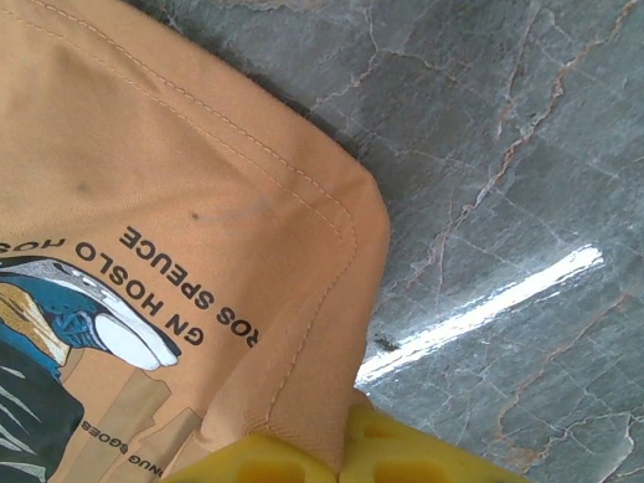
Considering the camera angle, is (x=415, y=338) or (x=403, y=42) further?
(x=415, y=338)

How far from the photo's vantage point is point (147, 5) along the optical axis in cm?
12.5

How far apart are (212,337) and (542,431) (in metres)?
0.11

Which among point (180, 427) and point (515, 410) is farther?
point (180, 427)

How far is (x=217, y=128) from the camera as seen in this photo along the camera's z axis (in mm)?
131

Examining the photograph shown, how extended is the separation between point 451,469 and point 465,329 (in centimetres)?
7.9

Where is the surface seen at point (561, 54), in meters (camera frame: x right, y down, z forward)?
(0.054, -0.042, 0.107)

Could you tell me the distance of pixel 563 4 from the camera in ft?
0.34

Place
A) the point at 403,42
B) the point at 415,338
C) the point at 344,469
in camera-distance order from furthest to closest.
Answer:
the point at 415,338 → the point at 403,42 → the point at 344,469

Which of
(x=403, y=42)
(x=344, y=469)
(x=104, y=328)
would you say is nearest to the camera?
(x=344, y=469)

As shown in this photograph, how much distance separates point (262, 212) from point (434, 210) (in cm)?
4.8

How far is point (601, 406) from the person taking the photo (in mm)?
142

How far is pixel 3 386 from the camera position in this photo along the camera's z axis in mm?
194

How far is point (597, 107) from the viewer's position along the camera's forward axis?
10.9 centimetres

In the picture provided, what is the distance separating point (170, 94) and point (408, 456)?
10.7 centimetres

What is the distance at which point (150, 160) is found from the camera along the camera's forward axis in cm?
14.0

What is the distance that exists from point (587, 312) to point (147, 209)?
0.13 m

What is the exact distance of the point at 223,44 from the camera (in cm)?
12.5

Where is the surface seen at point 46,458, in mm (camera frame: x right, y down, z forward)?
(-116, 91, 205)

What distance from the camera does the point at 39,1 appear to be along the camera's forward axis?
0.426ft

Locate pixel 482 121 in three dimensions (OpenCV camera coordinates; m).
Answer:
(0.039, -0.029, 0.117)
